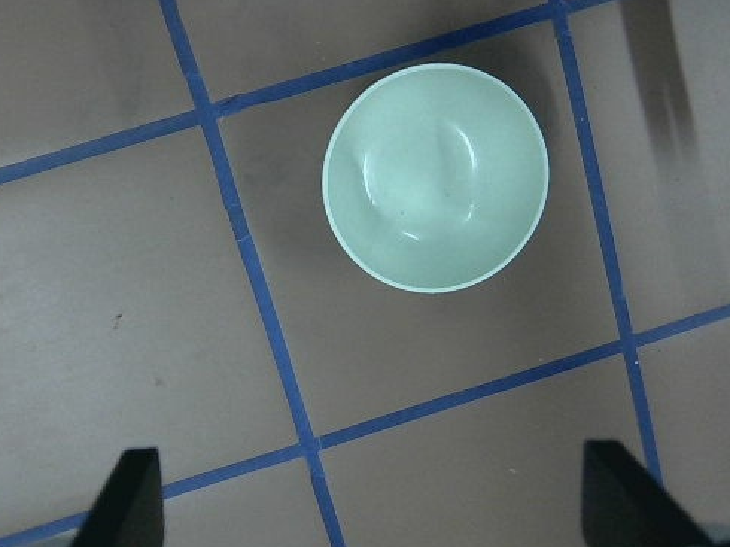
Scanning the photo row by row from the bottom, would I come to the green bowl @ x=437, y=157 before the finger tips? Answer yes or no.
no

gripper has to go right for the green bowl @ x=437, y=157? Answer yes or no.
yes

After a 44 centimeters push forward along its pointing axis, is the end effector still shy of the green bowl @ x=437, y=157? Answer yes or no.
no

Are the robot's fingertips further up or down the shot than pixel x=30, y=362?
down

